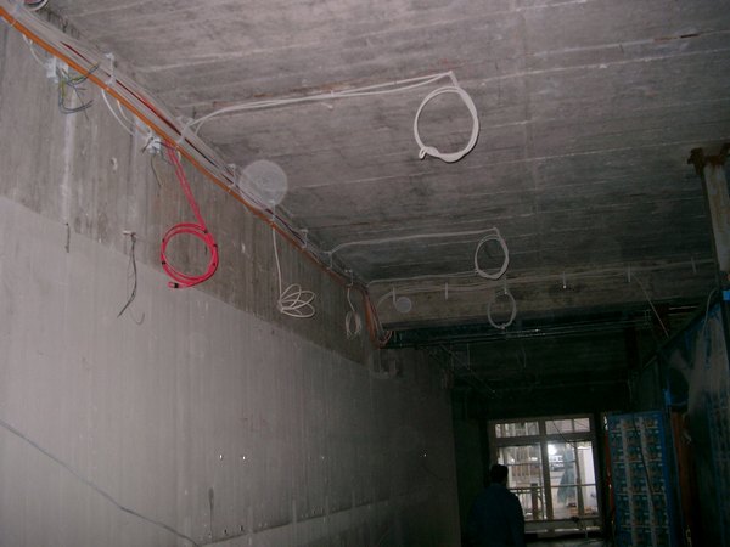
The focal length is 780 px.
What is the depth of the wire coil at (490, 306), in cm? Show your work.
Edges: (504, 288), (503, 331)
True size: about 36.9 cm
Size in the image = sqrt((504 - 503)^2 + (331 - 288)^2) = 43 px
Distance from the camera = focal length * true size / size in the image = 780 * 36.9 / 43 = 669.3 cm
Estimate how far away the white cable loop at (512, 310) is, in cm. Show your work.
Edges: (503, 289), (503, 331)
True size: about 36.0 cm
Size in the image = 331 - 289 = 42 px
Distance from the camera = focal length * true size / size in the image = 780 * 36.0 / 42 = 668.6 cm
